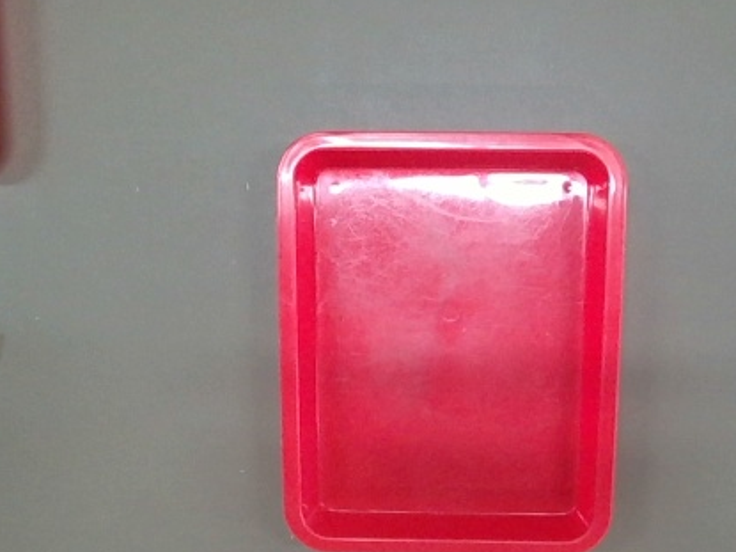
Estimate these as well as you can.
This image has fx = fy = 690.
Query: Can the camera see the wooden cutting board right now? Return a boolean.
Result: false
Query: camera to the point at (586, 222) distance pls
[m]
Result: 0.535 meters
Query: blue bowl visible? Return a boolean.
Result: false
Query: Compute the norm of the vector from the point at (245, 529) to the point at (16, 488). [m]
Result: 0.202 meters
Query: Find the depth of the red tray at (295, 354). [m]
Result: 0.543 meters
